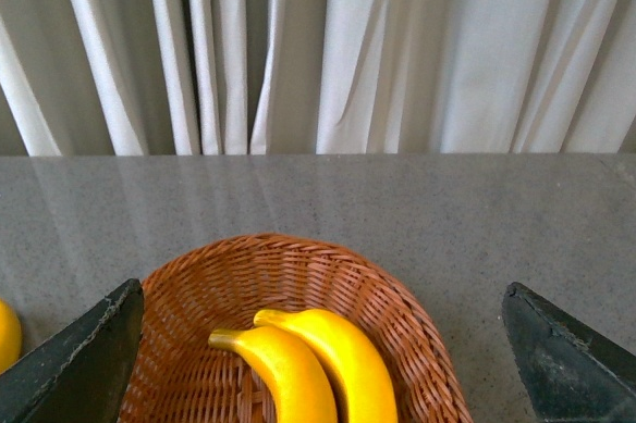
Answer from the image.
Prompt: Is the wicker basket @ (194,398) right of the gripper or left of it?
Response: Left

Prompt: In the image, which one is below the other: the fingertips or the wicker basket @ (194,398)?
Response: The wicker basket @ (194,398)

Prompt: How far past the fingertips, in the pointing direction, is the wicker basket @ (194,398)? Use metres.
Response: About 0.117 meters

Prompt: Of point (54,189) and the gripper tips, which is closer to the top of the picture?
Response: Point (54,189)

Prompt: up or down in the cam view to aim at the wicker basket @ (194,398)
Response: Down

